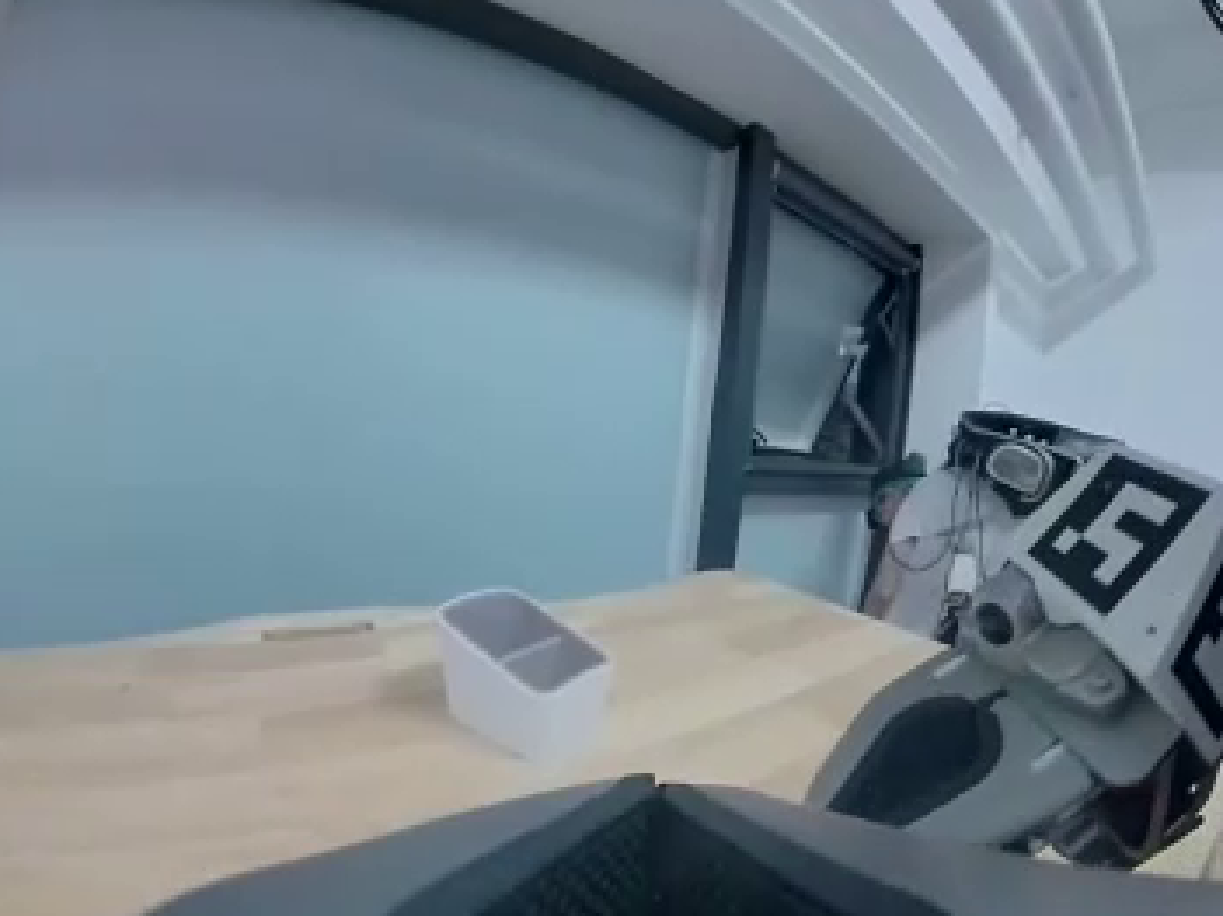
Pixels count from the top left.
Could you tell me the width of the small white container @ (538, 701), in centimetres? 14.2 centimetres.
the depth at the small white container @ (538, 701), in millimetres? 349 millimetres.
